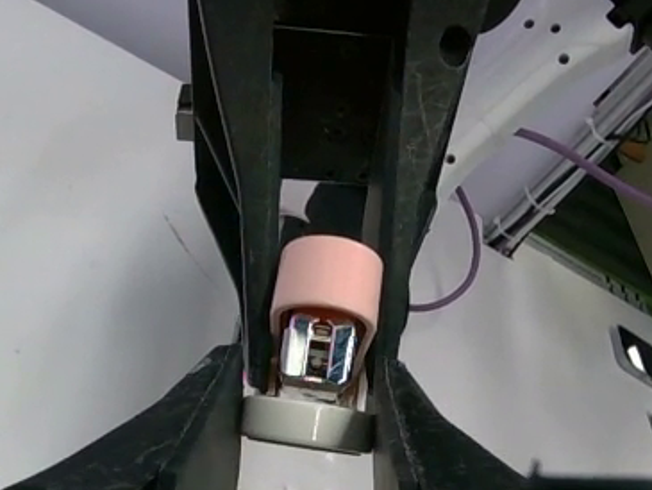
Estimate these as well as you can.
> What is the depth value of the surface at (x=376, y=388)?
14 cm.
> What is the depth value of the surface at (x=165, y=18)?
77 cm.
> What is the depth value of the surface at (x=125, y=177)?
62 cm.
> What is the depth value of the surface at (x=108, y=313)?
51 cm.
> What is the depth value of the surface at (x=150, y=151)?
66 cm.
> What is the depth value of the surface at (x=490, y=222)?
90 cm.
